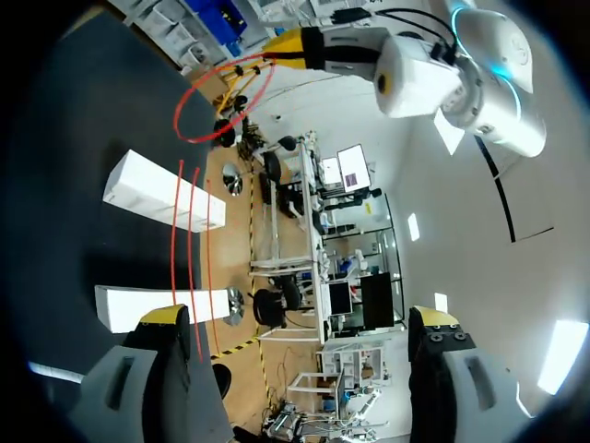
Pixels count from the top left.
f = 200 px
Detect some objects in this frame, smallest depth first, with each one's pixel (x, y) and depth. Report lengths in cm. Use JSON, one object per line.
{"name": "cardboard box", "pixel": [215, 86], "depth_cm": 108.1}
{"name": "black office chair", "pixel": [269, 306], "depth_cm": 157.3}
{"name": "black office chair", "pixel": [273, 172], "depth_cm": 182.5}
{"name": "computer monitor", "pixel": [376, 290], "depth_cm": 191.5}
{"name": "computer monitor", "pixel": [340, 299], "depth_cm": 195.3}
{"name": "computer monitor", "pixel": [354, 171], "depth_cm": 233.6}
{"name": "white desk", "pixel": [276, 266], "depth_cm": 238.8}
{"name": "computer monitor", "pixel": [330, 165], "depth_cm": 249.4}
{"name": "cardboard box", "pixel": [367, 371], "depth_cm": 324.5}
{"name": "white shelf", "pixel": [348, 358], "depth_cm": 350.7}

